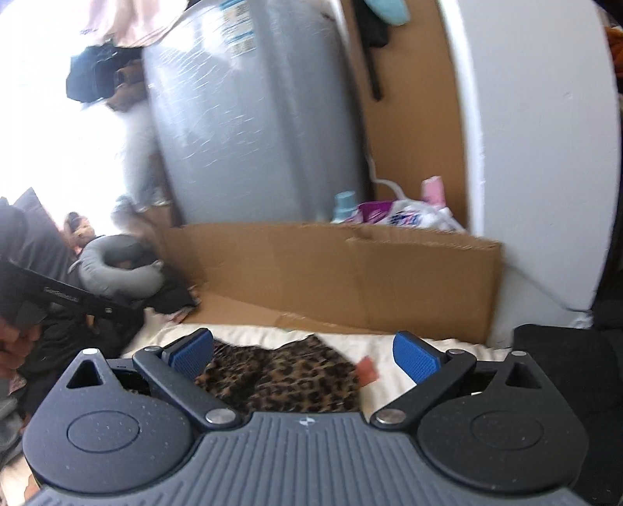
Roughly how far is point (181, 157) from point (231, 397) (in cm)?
59.5

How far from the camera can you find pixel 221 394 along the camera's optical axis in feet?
1.404

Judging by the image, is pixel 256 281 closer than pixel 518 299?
No

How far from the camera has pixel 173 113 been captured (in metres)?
0.615

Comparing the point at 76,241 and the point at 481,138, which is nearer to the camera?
the point at 481,138

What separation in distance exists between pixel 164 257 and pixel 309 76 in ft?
2.260

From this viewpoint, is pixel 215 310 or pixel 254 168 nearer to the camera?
pixel 254 168

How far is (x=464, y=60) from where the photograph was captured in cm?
30.9

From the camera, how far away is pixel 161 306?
2.344 ft

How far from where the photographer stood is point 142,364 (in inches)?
2.87

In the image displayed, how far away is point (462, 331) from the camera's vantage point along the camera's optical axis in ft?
1.450

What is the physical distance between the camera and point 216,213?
70.3 cm

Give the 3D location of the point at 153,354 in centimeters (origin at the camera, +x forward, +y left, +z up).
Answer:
(8.4, 5.3, -3.0)

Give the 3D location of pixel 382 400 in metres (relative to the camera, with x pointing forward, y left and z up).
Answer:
(0.396, -0.109, -0.206)

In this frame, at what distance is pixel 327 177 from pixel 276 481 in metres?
0.637

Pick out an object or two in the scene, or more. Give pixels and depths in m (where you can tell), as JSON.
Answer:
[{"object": "small orange-pink tag", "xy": [368, 372], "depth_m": 0.454}, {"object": "grey neck pillow", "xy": [117, 269]}]

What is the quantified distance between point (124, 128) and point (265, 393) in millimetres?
795

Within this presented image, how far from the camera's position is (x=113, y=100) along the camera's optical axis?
0.614 meters
